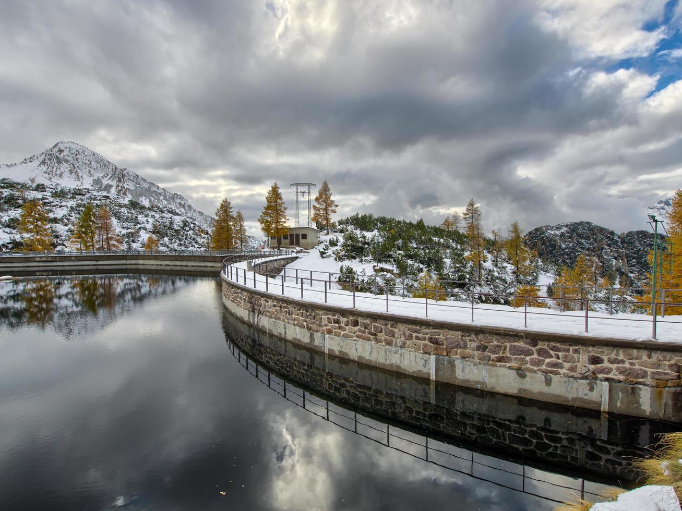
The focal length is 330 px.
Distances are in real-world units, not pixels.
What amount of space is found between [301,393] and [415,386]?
4045 millimetres

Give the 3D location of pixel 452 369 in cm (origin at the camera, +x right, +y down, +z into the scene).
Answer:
(373, 387, 1135)

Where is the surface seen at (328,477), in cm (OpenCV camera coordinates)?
(-29, 508, 754)

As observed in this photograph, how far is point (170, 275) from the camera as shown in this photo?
166ft

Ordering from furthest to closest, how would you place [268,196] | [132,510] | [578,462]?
[268,196], [578,462], [132,510]

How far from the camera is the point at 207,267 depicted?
57.5m

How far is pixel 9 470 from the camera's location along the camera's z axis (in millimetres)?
7297

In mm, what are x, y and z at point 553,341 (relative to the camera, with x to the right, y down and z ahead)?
(6118, 2487, 9855)

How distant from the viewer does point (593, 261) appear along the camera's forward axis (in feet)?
179

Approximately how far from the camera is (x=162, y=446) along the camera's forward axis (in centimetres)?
836

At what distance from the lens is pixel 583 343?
9564mm

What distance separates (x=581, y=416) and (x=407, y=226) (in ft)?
151

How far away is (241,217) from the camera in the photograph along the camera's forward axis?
77610 millimetres

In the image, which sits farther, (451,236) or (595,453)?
(451,236)

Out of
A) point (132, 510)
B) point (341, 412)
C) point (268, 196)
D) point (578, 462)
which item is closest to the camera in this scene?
point (132, 510)

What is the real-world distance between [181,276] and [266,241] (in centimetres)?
2284

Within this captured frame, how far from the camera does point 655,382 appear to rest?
905 centimetres

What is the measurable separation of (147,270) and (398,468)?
2385 inches

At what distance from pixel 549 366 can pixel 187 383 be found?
39.7ft

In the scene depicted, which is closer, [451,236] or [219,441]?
[219,441]

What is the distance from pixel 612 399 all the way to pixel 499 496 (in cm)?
494

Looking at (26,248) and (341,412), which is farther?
(26,248)

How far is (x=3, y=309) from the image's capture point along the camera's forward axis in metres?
24.2
